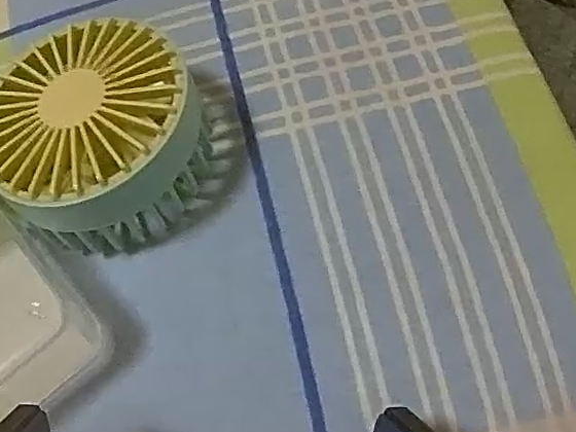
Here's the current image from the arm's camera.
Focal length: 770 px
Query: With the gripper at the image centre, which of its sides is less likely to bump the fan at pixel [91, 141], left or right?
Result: right
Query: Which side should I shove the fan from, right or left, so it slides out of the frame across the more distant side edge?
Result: left
